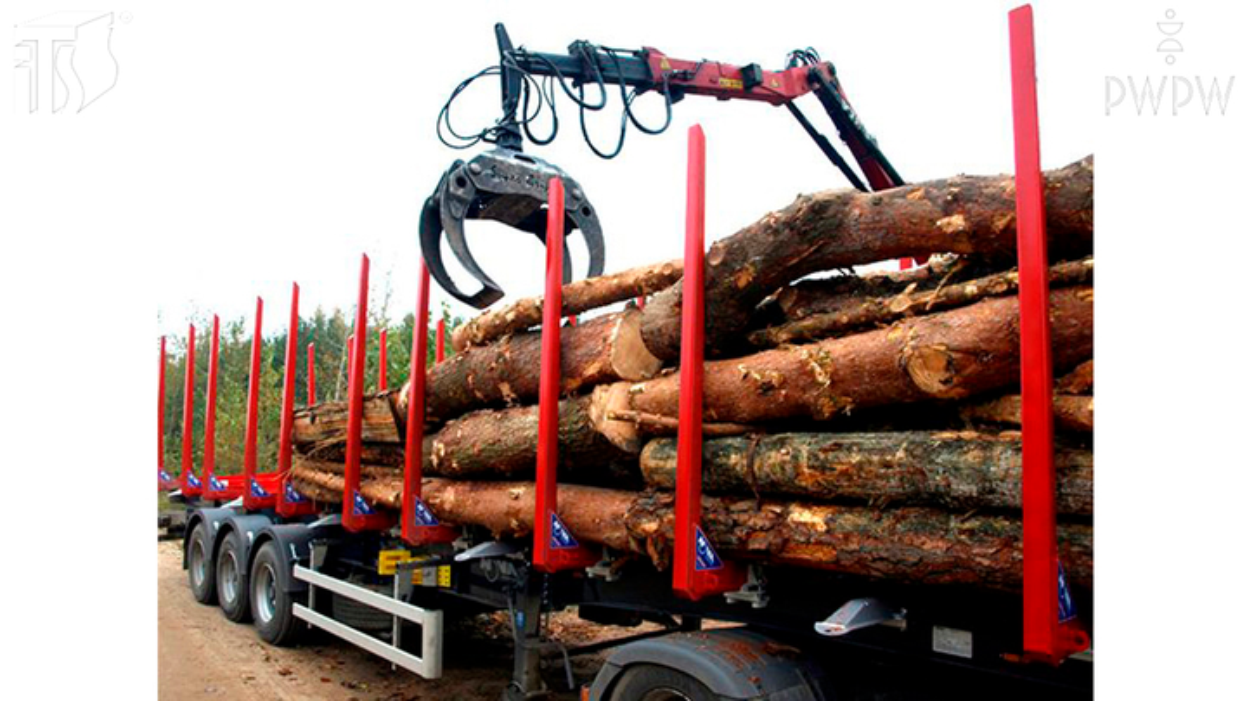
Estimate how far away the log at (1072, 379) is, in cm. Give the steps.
Opposite edges: (1055, 382), (1094, 382)
Real size ≈ 11.4 cm
Apparent size = 1094 - 1055 = 39 px
Focal length ≈ 880 px
Distance = focal length × real size / apparent size = 880 × 11.4 / 39 = 257.2 cm
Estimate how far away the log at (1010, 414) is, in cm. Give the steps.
Opposite edges: (961, 409), (1093, 420)
Real size ≈ 38.5 cm
Apparent size = √((1093 - 961)² + (420 - 409)²) = 132 px
Distance = focal length × real size / apparent size = 880 × 38.5 / 132 = 256.7 cm
